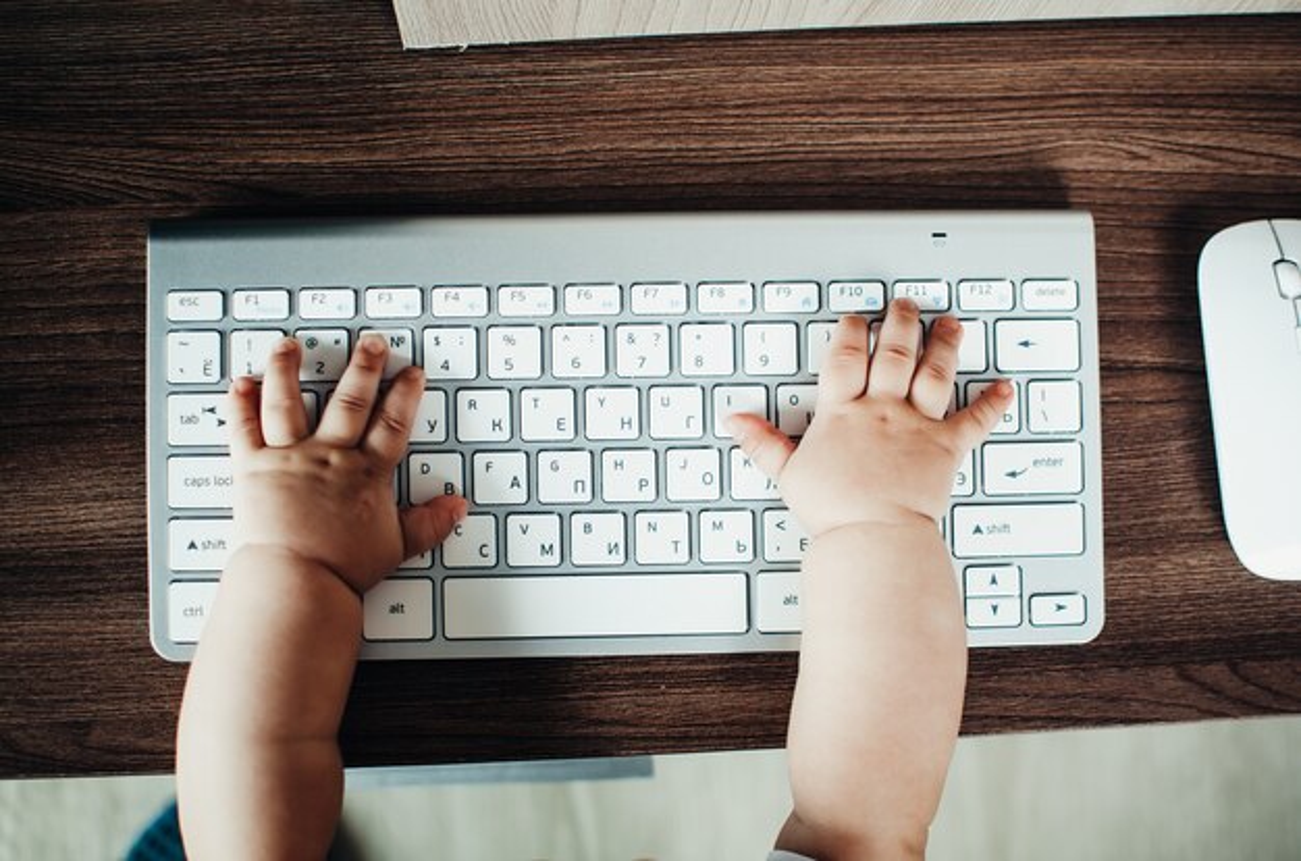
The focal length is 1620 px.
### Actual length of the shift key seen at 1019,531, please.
3.9cm

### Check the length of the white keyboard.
28.2cm

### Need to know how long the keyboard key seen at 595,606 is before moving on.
9.0cm

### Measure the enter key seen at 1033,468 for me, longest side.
3.0cm

